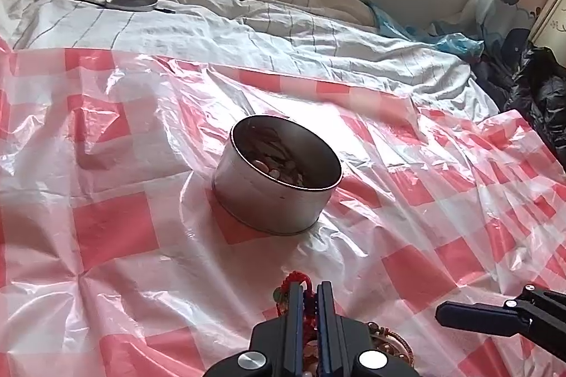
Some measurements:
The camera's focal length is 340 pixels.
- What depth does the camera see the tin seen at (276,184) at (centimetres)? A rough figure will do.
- 24 centimetres
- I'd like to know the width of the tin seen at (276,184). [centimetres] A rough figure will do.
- 9 centimetres
